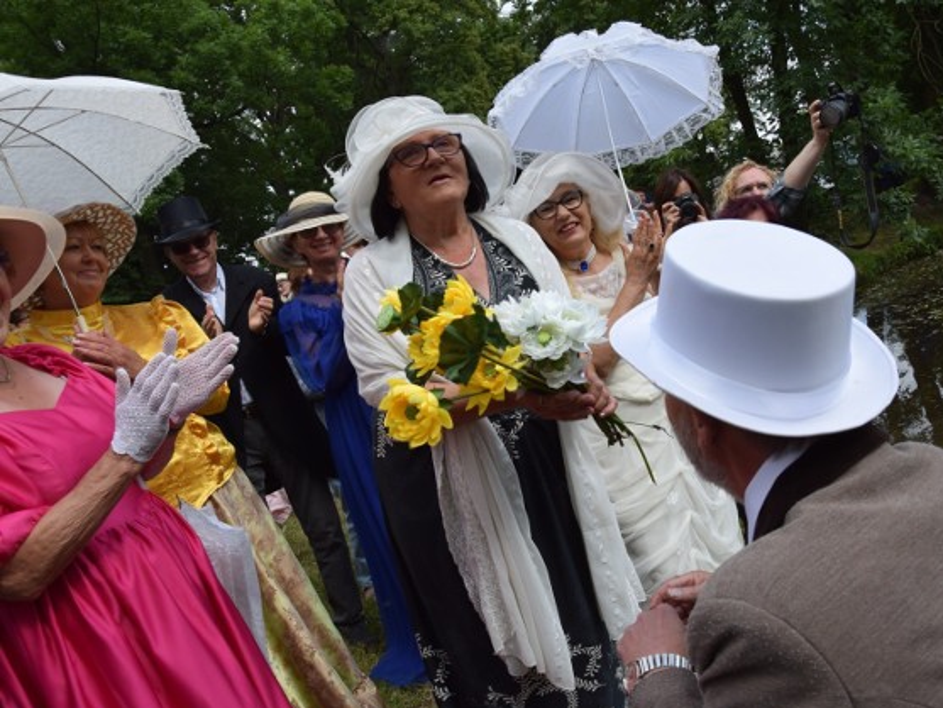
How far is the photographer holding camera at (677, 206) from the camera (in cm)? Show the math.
Endpoints: (664, 171), (687, 225)
Physical span: about 28.3 cm
Span in the image = sqrt((687 - 664)^2 + (225 - 171)^2) = 59 px
Focal length: about 1000 px
Distance = focal length * physical span / span in the image = 1000 * 28.3 / 59 = 479.7 cm
